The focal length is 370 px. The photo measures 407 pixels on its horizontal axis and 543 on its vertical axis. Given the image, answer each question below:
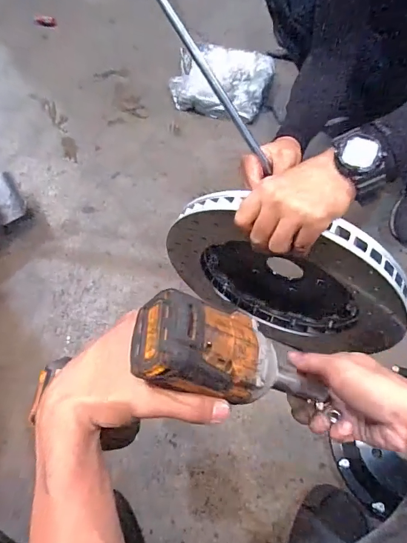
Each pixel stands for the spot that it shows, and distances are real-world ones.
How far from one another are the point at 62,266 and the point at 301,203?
2.032 ft

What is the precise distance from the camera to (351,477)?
0.609m

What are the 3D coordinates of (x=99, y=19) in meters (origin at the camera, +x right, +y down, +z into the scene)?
(-0.372, -0.904, 1.324)

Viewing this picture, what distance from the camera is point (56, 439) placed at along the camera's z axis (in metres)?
0.274

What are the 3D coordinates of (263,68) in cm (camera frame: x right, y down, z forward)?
(17.1, -57.5, 104.1)

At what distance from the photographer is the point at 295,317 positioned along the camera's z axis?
26.29 inches

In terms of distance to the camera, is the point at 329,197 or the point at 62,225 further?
the point at 62,225

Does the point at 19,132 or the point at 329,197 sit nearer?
the point at 329,197

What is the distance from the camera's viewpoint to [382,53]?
56.8 centimetres

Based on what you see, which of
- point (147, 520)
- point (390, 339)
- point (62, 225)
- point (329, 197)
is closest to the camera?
point (329, 197)

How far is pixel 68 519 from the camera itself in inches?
10.40

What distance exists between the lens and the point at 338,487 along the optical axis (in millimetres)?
613

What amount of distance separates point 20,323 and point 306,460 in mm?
625

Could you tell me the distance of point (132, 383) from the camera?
0.276m

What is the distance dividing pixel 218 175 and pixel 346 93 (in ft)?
1.205

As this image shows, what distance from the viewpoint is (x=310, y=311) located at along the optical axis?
0.635 m

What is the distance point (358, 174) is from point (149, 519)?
610 mm

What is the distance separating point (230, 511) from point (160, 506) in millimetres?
117

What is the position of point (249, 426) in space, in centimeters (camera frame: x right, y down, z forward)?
(8.4, 28.2, 67.7)

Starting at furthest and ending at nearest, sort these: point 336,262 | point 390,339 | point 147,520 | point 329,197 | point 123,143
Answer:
point 123,143, point 147,520, point 390,339, point 336,262, point 329,197

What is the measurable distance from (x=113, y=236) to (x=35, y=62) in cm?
80.0

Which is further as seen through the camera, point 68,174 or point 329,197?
point 68,174

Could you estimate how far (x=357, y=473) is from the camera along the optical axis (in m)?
0.606
